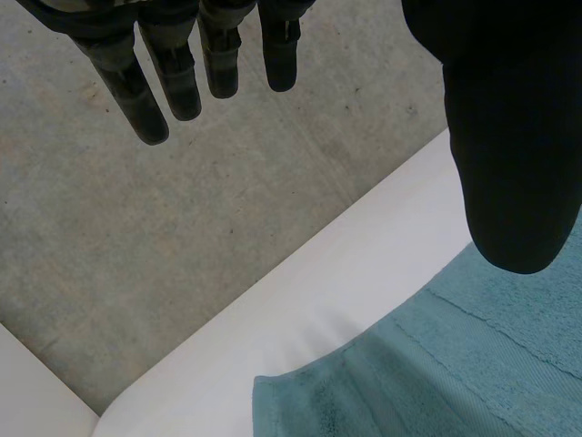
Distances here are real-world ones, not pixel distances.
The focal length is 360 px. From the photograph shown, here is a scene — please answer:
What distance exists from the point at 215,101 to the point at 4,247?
39.7 cm

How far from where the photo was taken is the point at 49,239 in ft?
1.817

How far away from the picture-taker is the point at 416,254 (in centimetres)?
37.7

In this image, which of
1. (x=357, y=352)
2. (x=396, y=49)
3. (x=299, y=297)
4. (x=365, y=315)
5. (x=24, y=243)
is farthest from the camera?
(x=396, y=49)

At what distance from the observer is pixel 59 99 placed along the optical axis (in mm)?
542

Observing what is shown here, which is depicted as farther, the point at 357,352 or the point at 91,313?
the point at 91,313

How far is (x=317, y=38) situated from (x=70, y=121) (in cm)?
43.7

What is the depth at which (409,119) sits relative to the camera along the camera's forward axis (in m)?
0.701

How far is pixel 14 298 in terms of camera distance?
0.548m

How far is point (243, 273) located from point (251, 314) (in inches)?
5.04

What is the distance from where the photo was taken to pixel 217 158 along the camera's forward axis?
2.004 ft

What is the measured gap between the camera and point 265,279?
0.620m

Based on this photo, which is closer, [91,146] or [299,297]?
[299,297]

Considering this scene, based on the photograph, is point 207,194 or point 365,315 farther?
point 207,194

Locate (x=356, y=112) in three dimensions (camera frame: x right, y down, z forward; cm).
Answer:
(12.1, -20.5, 67.1)

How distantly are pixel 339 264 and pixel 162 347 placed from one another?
354 millimetres

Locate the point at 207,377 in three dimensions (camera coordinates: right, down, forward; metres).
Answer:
(-0.102, 0.188, 0.430)

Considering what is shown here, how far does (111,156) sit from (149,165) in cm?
5.9

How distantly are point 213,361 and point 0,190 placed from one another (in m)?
0.413

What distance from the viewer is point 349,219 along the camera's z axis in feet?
2.026

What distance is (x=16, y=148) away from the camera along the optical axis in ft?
1.747

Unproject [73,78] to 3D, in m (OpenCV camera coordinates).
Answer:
(-0.336, -0.220, 0.544)

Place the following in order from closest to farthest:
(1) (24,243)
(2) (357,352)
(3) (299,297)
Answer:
(2) (357,352)
(3) (299,297)
(1) (24,243)
